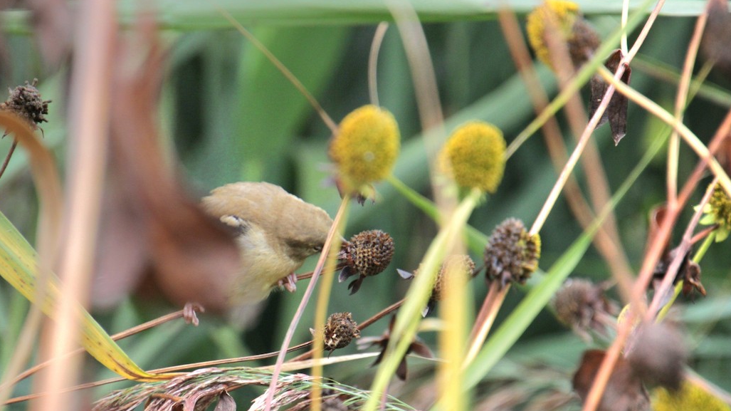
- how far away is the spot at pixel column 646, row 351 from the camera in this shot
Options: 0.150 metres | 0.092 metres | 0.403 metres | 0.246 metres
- 0.246 metres
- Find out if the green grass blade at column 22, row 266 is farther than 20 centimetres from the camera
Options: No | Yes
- Yes
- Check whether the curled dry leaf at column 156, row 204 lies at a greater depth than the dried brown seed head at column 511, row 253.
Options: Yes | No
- No
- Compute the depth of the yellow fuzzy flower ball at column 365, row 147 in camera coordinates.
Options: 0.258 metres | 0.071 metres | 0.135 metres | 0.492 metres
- 0.258 metres
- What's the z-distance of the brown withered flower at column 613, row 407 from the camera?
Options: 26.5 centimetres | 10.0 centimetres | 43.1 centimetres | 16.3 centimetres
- 26.5 centimetres
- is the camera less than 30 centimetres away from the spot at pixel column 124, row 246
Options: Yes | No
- Yes
